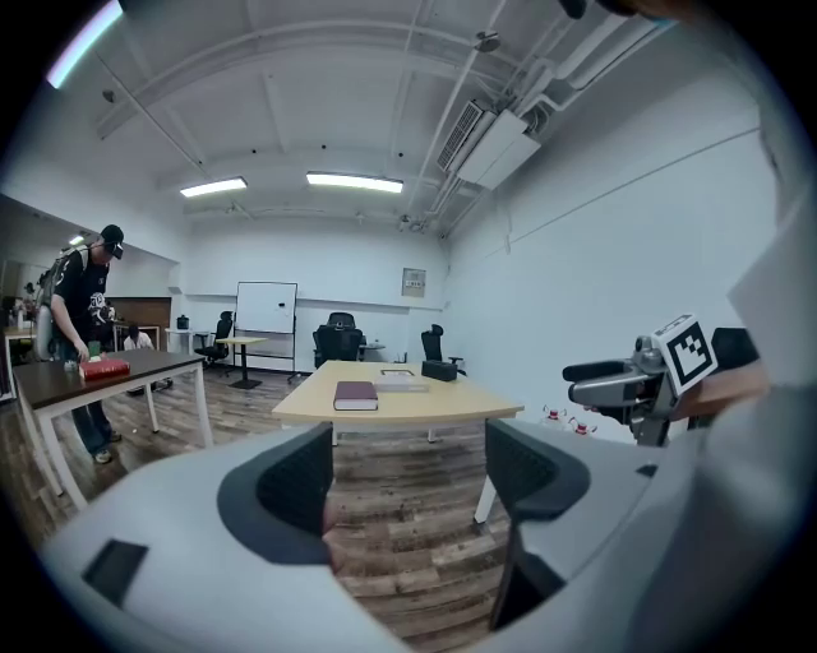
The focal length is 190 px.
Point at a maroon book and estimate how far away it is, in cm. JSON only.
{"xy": [355, 397], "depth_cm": 65.8}
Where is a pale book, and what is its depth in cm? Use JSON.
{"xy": [398, 381], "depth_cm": 92.3}
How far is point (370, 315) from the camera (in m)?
3.534
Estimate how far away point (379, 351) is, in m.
3.572
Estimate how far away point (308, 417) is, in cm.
55.3
